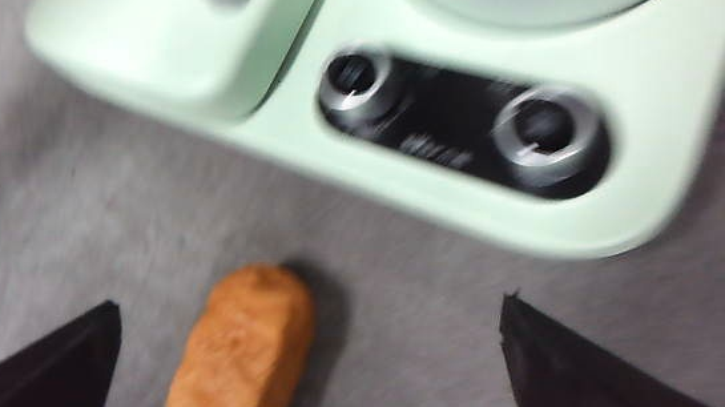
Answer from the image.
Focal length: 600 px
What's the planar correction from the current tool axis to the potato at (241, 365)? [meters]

Left 0.032 m, down 0.106 m.

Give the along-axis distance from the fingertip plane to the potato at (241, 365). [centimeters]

11.8 cm.

